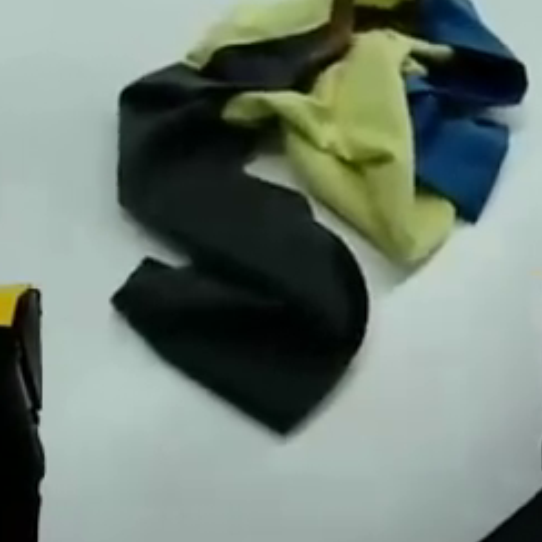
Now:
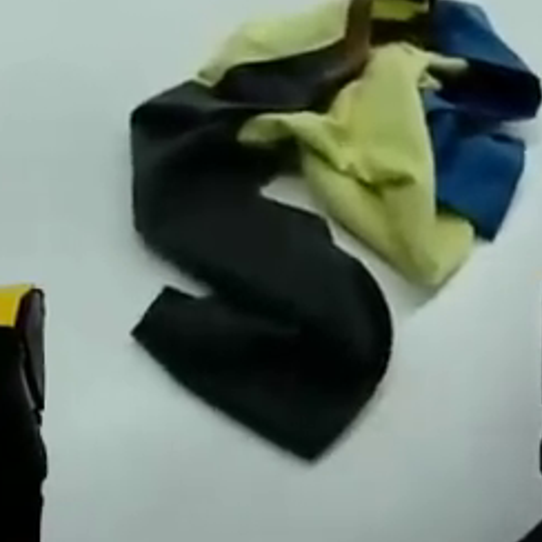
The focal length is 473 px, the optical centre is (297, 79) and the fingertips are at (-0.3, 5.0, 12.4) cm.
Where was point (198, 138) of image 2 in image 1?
[184, 116]
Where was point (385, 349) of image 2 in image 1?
[361, 325]
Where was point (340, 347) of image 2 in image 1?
[314, 320]
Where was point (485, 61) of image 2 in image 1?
[470, 48]
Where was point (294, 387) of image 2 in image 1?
[271, 360]
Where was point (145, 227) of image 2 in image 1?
[129, 201]
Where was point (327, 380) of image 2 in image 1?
[302, 353]
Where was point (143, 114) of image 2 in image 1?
[131, 92]
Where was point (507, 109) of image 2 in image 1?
[491, 94]
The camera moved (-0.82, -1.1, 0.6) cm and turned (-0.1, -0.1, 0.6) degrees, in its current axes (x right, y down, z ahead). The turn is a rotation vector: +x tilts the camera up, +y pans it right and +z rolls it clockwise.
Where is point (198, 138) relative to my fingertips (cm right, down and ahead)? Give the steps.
Same point in image 1: (184, 116)
Lens distortion: small
With the camera's turn undone = (184, 116) rotated by (0.1, 0.1, -0.6) degrees = (185, 116)
Shift in y = 116 − 138 = -22 px
Pixels from centre = 116 − 79 = 37 px
Depth = (focal length × move down − pixels from centre × move ahead) ÷ shift = (473 × (-1.1) − 37 × 0.6) ÷ (-22) = (-520.3 − 22.2) ÷ (-22) = -542.5 ÷ (-22) = 24.7 cm
Right of the camera = (x − centre x) × depth ÷ focal length = (198 − 297) × 24.7 ÷ 473 = -5.2 cm
Down from the camera = (y − centre y) × depth ÷ focal length = (138 − 79) × 24.7 ÷ 473 = 3.1 cm
Offset = (right, down, depth) − fingertips = (-5.2, 3.1, 24.7) − (-0.3, 5.0, 12.4) = (-4.9, -1.9, 12.3) cm
Would the fingertips close on that exact spot? no
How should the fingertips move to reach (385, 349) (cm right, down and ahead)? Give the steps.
Same point in image 1: (361, 325)
Lens distortion: too large to triangulate
Estimated depth ≈ 16.9 cm
Right of the camera ≈ 3.6 cm
Down from the camera ≈ 11.1 cm
Offset = (right, down, depth) − fingertips = (3.6, 11.1, 16.9) − (-0.3, 5.0, 12.4) = (3.9, 6.1, 4.5) cm
Would the fingertips close on that exact spot? no
